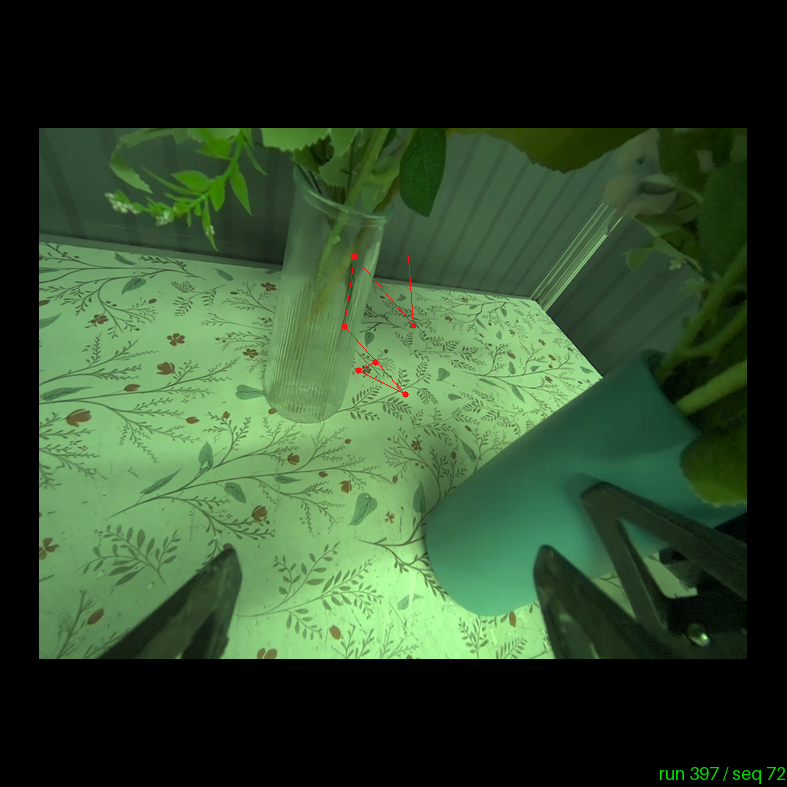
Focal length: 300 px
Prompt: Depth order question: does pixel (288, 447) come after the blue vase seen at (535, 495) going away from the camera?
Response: yep

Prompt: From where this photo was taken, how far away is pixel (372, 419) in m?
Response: 0.343 m

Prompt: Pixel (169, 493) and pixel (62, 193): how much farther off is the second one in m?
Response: 0.109 m

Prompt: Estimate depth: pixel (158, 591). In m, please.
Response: 0.195 m

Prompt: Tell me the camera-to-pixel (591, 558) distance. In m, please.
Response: 0.168 m

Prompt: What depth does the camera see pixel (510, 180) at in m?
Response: 0.517 m

